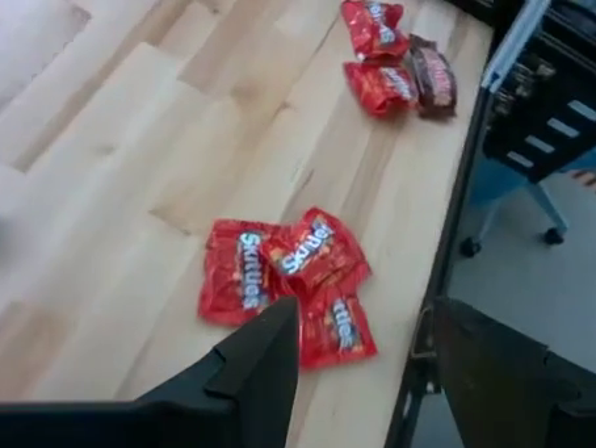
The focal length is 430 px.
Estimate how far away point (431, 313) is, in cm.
34.0
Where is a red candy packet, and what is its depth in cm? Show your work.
Position in the image: (242, 288)
Endpoints: (204, 268), (278, 278)
Size in the image = sqrt((278 - 204)^2 + (278 - 268)^2) = 75 px
Physical size: about 5.5 cm
Depth = focal length * physical size / size in the image = 430 * 5.5 / 75 = 31.5 cm
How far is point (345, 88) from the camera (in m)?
0.425
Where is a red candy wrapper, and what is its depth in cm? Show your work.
Position in the image: (382, 84)
Endpoints: (353, 89), (415, 89)
Size in the image = 415 - 353 = 62 px
Physical size: about 6.2 cm
Depth = focal length * physical size / size in the image = 430 * 6.2 / 62 = 43.0 cm
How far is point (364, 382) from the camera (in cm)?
32.5
